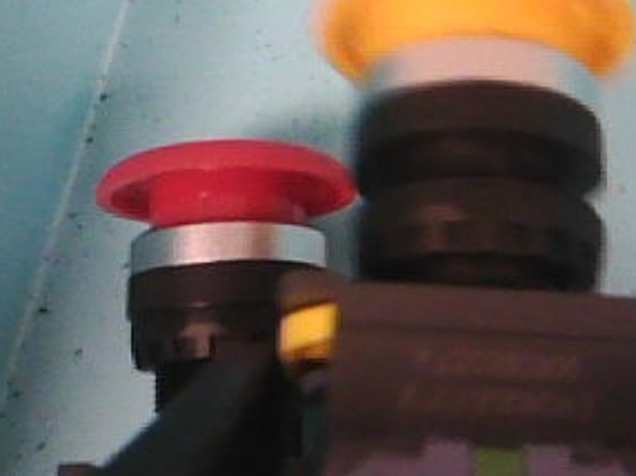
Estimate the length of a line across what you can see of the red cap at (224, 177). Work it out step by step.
Real size ≈ 1.2 cm
Opposite edges: (224, 140), (226, 220)
Size in the image = √((226 - 224)² + (220 - 140)²) = 80 px
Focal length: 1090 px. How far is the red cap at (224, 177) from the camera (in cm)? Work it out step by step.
Distance from the camera = focal length × real size / size in the image = 1090 × 1.2 / 80 = 16.4 cm
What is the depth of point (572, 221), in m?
0.12
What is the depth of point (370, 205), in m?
0.12
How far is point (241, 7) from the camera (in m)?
0.21
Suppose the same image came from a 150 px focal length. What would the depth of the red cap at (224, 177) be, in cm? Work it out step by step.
Distance from the camera = focal length × real size / size in the image = 150 × 1.2 / 80 = 2.2 cm
